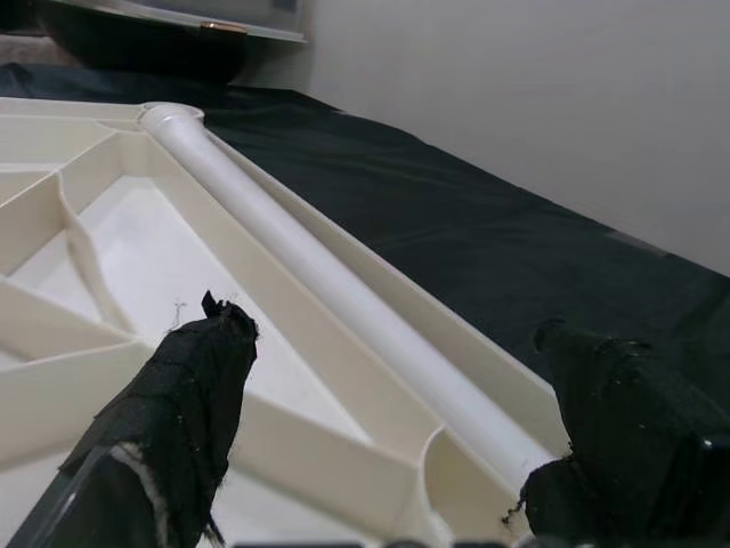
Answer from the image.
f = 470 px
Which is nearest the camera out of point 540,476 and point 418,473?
point 540,476

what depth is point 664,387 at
about 7.0 centimeters

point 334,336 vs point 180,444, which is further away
point 334,336

